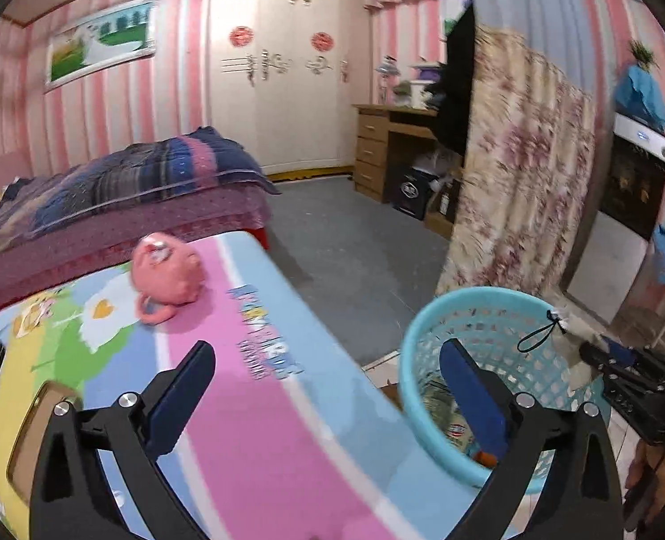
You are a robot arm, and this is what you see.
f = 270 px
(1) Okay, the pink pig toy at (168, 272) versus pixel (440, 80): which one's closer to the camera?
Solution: The pink pig toy at (168, 272)
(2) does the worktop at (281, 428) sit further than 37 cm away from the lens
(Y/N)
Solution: N
